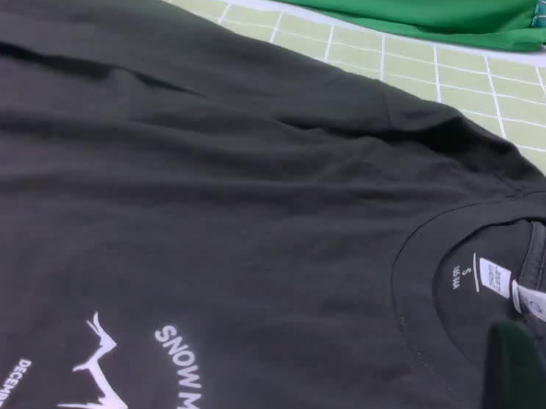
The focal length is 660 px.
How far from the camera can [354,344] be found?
1.012ft

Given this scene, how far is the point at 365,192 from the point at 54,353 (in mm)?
195

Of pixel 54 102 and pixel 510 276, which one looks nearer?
pixel 510 276

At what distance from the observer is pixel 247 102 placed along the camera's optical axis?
18.78 inches

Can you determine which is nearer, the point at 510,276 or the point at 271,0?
the point at 510,276

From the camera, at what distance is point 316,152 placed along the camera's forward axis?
431mm

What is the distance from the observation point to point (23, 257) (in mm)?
330

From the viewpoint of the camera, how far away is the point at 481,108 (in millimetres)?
512

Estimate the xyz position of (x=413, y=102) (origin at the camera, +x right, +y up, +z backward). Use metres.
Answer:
(0.101, 0.074, -0.472)

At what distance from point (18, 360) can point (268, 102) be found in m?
0.258

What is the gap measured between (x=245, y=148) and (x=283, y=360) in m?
0.166

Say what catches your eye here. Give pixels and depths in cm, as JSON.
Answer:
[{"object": "collar", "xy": [414, 272], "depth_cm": 35.2}]

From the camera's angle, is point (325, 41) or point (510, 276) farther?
point (325, 41)

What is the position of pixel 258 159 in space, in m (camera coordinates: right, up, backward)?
(-0.009, 0.028, -0.416)

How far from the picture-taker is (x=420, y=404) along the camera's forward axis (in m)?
0.286

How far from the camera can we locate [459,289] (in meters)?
0.345

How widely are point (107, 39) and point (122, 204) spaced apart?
0.179m

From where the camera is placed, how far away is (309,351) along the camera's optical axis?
0.304 metres
